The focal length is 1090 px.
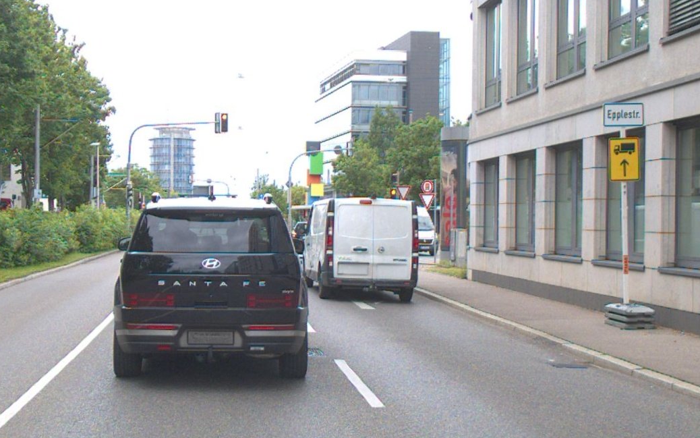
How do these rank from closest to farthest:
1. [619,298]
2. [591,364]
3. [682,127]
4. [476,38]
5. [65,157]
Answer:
[591,364] < [682,127] < [619,298] < [476,38] < [65,157]

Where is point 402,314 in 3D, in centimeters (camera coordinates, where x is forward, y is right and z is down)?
(1856, 88, 153)

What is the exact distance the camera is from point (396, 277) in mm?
20943

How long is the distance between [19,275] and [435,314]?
12292mm

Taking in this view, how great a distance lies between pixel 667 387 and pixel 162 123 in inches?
1770

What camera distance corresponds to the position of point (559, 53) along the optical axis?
21.5m

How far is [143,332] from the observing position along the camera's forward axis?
948 centimetres

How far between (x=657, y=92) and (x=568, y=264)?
467 cm

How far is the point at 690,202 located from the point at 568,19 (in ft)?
21.0

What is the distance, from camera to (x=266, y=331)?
375 inches

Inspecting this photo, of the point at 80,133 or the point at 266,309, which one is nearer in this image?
the point at 266,309

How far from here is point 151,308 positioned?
9407mm

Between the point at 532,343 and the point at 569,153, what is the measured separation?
24.2ft

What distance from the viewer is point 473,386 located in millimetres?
10695

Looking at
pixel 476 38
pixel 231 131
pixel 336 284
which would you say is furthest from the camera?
pixel 231 131

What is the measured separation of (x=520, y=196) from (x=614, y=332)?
9.08m

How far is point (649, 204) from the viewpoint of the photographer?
17062 millimetres

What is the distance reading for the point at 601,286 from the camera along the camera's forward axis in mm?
18588

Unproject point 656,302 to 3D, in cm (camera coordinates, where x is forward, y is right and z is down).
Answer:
(1634, 443, 115)

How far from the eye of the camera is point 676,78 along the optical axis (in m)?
15.8

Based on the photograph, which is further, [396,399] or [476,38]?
[476,38]

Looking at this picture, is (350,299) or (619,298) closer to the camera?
(619,298)

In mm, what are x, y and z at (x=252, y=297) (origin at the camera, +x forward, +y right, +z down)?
(9510, -855, 652)
